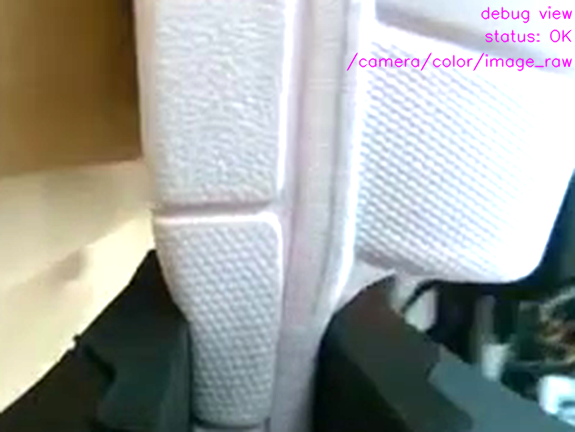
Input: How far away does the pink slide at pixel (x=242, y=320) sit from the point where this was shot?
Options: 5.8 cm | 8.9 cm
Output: 8.9 cm
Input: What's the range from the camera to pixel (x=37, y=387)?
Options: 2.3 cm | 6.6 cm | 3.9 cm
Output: 6.6 cm
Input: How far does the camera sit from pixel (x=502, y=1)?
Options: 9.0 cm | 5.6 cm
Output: 9.0 cm
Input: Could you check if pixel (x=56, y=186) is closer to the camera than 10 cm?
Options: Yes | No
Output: No
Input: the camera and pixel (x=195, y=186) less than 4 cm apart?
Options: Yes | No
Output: No
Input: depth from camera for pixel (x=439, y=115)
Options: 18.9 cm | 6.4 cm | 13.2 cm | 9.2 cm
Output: 9.2 cm
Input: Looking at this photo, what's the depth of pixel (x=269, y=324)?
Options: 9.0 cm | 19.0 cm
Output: 9.0 cm
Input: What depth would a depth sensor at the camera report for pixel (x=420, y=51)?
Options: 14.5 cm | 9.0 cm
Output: 9.0 cm
